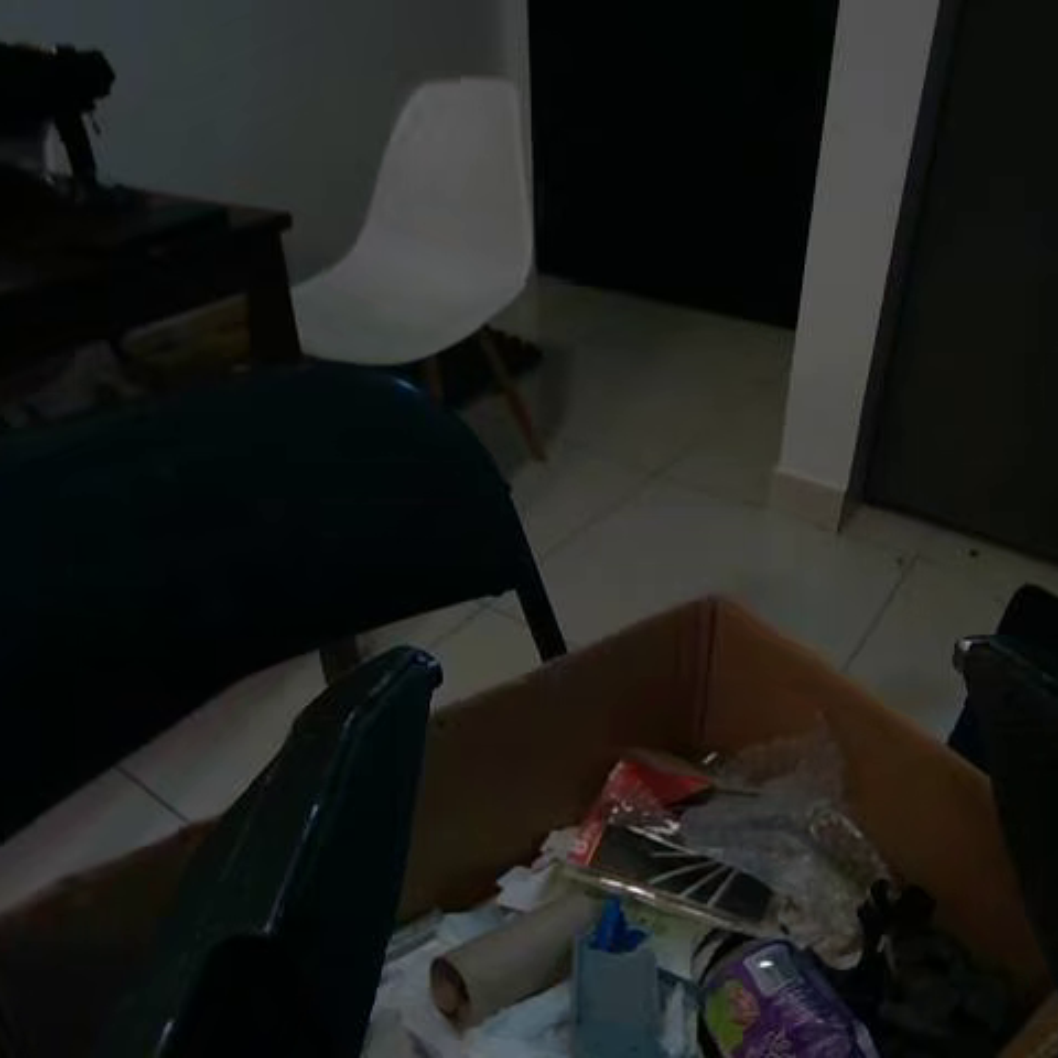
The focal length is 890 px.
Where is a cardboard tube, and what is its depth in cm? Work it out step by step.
Pixel: (516, 959)
Edge pixels: (434, 1001), (591, 922)
Apparent size = √((591 - 434)² + (1001 - 922)²) = 176 px
Physical size ≈ 9.3 cm
Depth = focal length × physical size / apparent size = 890 × 9.3 / 176 = 47.0 cm
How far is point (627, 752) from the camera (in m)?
0.601
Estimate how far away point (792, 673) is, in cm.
56.5
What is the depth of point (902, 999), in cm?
46.5
